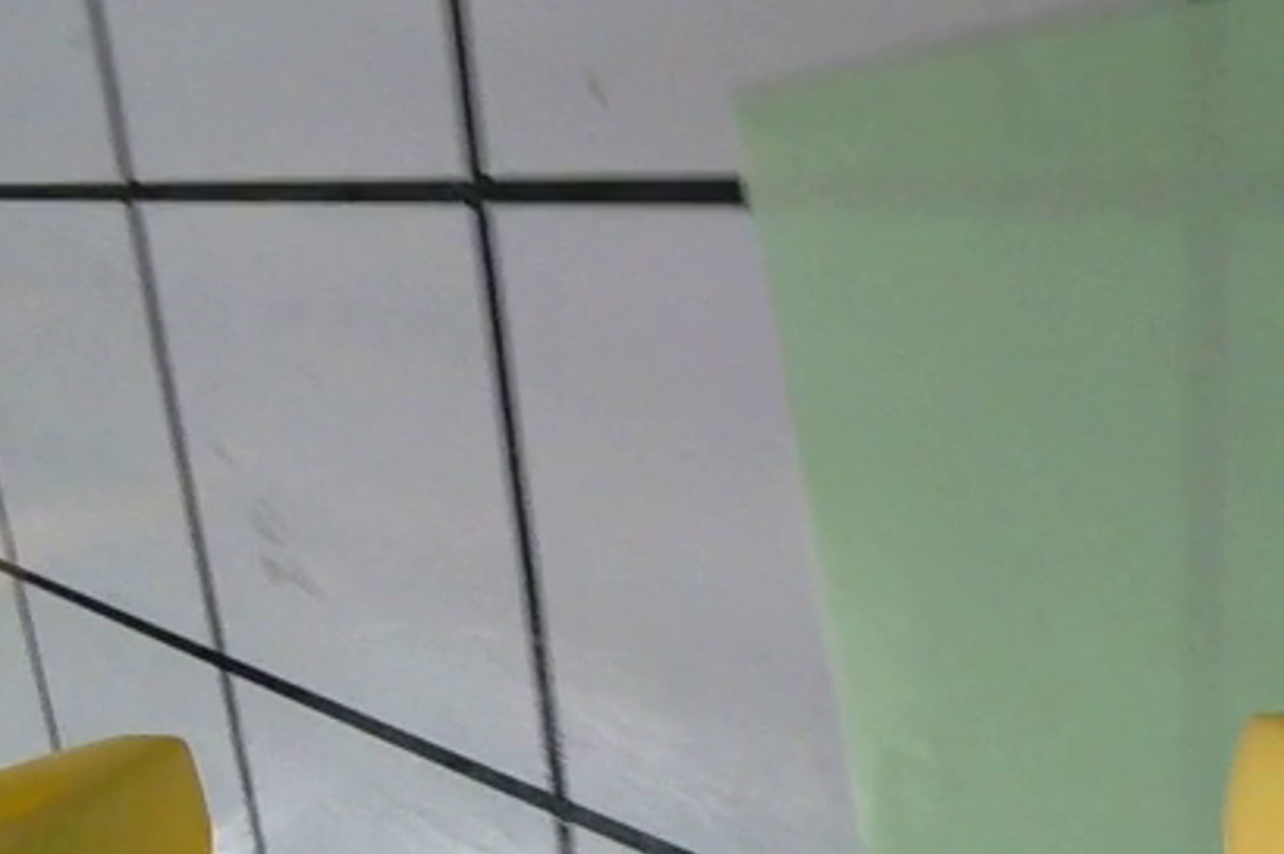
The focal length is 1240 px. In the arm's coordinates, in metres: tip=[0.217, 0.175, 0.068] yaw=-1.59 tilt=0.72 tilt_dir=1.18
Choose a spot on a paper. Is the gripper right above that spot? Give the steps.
Paper: pixel (1251, 384)
Spot straight below the gripper: (1031, 550)
Gap right in the image ≈ 0.022 m
Gap up in the image ≈ 0.021 m
Image right, in the arm's axes = (cos(yaw), sin(yaw)) = (cos(-1.59), sin(-1.59)) = (-0.019, -1.000)
Image up, in the arm's axes = (-sin(yaw), cos(yaw)) = (1.000, -0.019)
Move = gap right × image right + gap up × image up = 0.022 × (-0.019, -1.000) + 0.021 × (1.000, -0.019) = (0.021, -0.022) m
New position = tip + move = (0.217, 0.175) + (0.021, -0.022) = (0.238, 0.153) m
Distance to move = √(0.021² + (-0.022)²) = 0.030 m
Lined up (within 0.02 m)? 0.030 ≥ 0.02, so no
